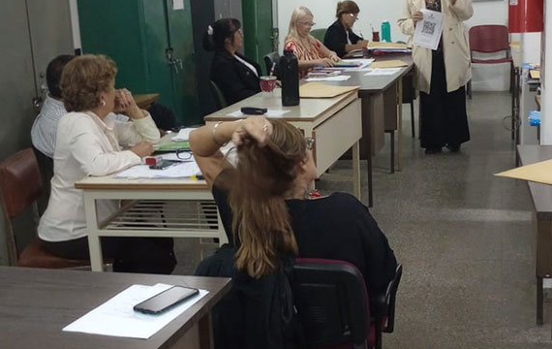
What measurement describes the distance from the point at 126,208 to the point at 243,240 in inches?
49.8

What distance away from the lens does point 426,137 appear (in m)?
6.48

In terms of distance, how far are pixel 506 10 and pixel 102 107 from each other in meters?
7.07

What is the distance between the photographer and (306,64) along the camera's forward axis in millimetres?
6028

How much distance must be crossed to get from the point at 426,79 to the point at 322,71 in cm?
86

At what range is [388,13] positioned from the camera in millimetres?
9705

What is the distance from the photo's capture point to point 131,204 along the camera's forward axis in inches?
134

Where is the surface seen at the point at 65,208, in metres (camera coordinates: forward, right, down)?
(3.26, -0.85, 0.14)

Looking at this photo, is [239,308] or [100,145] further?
[100,145]

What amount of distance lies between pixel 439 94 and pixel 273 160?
4307 mm

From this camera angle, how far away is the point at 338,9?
7.23 meters

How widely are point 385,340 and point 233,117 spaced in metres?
1.35

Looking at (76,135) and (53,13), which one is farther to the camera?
(53,13)

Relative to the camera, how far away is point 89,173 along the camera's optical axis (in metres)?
3.15

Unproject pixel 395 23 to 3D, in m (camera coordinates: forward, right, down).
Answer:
(9.68, 1.45, -1.83)

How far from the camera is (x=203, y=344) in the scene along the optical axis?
2020 millimetres

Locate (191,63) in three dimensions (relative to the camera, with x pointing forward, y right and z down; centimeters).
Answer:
(618, -65, -85)

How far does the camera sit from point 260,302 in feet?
7.05

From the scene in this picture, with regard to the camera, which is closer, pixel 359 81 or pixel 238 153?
pixel 238 153

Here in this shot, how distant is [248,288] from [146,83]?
3.48 meters

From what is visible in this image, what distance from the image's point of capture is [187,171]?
3.10 meters

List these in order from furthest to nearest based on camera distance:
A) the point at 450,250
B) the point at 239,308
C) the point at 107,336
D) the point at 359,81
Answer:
the point at 359,81, the point at 450,250, the point at 239,308, the point at 107,336

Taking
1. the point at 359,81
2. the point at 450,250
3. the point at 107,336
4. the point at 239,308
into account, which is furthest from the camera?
the point at 359,81
